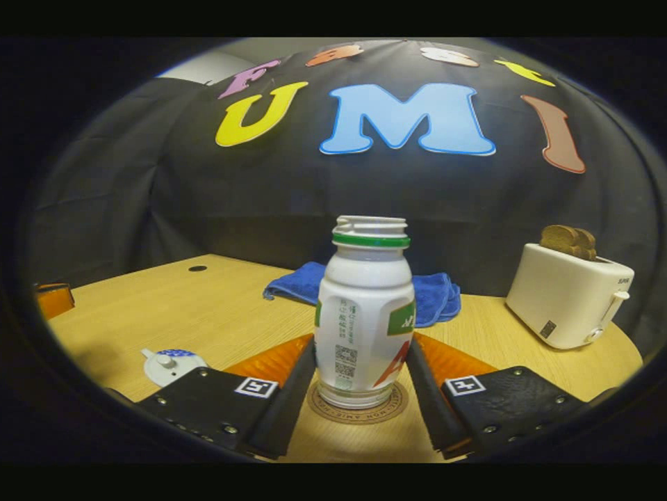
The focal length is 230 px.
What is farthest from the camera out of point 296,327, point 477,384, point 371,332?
point 296,327

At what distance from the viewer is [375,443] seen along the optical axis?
0.323 feet

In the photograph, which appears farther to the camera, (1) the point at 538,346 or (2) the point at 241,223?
(2) the point at 241,223

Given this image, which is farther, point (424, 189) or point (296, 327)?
point (424, 189)

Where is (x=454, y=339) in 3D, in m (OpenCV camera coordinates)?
(0.151, 0.123, 0.237)

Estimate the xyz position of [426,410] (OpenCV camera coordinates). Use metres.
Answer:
(0.039, 0.078, 0.070)

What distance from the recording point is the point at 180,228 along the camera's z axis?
0.670 metres

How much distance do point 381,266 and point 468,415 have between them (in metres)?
0.079

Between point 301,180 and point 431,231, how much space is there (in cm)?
31.3

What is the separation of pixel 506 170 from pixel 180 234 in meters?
0.936

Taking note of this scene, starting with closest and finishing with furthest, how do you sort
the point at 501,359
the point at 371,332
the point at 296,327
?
the point at 371,332
the point at 501,359
the point at 296,327

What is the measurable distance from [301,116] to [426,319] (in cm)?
56.7

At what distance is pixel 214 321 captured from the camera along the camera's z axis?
0.285 metres

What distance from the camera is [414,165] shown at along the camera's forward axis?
1.314 feet

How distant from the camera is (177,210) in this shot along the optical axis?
0.652 m

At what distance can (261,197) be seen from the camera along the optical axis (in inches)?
22.27

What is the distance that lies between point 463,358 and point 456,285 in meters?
0.335

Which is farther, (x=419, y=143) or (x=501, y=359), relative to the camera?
(x=419, y=143)

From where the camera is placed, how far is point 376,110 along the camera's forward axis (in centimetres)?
40.4

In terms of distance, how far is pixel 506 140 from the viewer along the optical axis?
0.305 m

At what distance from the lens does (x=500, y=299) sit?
35.5cm

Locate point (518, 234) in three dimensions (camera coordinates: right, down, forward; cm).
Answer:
(35.5, -4.6, 33.7)

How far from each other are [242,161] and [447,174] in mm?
523
